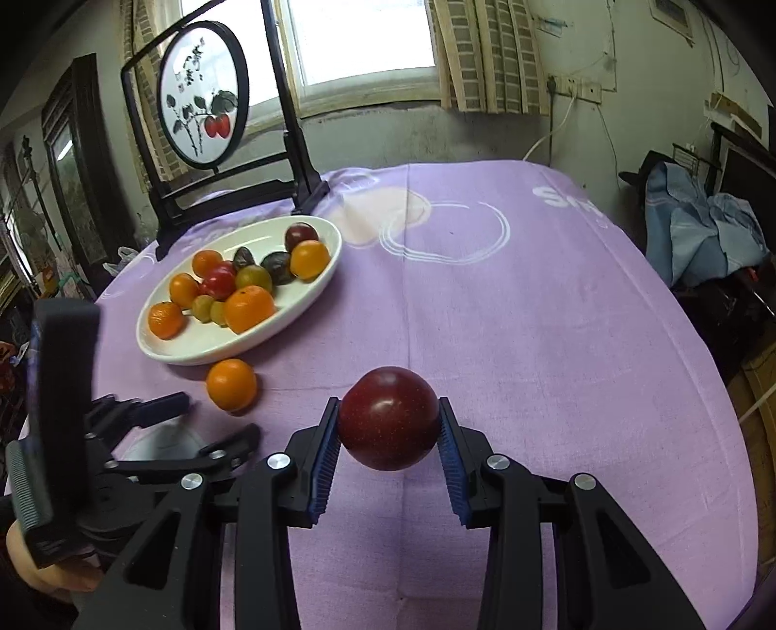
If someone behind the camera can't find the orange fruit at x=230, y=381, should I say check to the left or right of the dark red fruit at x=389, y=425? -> left
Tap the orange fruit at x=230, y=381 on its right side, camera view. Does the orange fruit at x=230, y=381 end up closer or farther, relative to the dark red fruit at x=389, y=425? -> farther
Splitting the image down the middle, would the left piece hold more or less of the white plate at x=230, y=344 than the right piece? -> more
